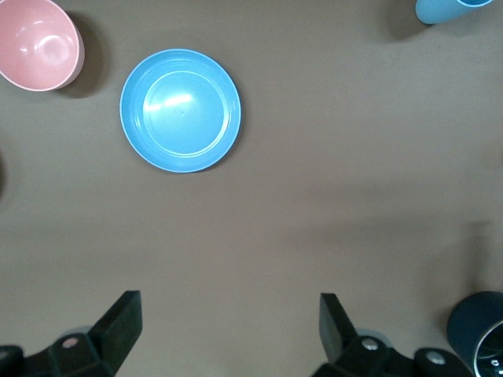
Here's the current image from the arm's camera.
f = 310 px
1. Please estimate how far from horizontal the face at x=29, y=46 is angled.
about 21 degrees
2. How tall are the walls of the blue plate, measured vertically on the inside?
about 1.6 cm
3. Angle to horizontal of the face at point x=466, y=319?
about 84 degrees
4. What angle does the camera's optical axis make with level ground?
about 80 degrees
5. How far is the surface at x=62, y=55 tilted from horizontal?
about 6 degrees
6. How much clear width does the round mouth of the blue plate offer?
about 18.7 cm
